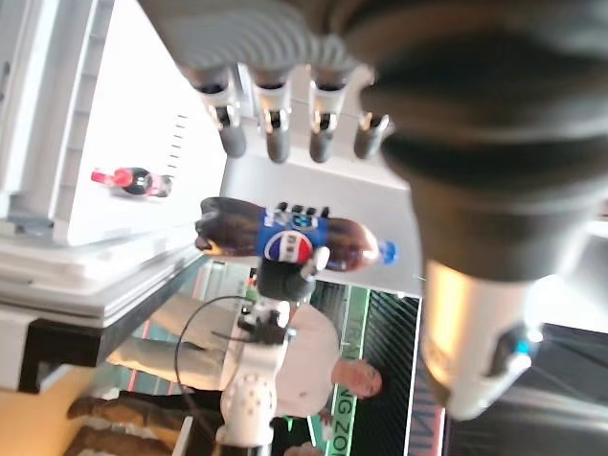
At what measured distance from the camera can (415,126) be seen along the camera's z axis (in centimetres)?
6.3

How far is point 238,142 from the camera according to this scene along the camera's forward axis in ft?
0.564

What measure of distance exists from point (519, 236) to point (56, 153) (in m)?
0.308

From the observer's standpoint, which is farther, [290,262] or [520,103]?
[290,262]

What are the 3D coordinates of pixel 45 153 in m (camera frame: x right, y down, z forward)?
(-0.204, -0.058, 0.244)

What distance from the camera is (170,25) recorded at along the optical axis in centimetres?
7.4

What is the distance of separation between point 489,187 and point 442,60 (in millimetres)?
26

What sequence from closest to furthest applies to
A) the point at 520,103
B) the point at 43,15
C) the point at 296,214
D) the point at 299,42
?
1. the point at 520,103
2. the point at 299,42
3. the point at 43,15
4. the point at 296,214

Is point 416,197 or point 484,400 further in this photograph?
point 484,400

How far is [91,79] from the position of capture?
0.836ft

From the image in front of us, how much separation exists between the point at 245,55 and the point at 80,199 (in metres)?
0.249

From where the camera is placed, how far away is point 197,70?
99 millimetres

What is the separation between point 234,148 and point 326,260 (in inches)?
7.28

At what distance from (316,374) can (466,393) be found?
4.081 ft

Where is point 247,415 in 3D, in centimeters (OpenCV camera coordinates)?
(-5.8, 19.1, 29.8)

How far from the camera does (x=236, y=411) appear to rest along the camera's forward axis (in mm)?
300

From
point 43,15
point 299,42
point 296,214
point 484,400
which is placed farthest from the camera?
point 296,214

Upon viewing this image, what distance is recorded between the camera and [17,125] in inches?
9.01

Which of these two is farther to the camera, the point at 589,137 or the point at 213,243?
the point at 213,243

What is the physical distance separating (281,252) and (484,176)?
277 mm

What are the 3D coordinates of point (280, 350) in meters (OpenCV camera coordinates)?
(-0.027, 0.135, 0.326)

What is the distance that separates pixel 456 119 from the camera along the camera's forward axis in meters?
0.056

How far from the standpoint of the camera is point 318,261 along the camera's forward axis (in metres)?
0.318
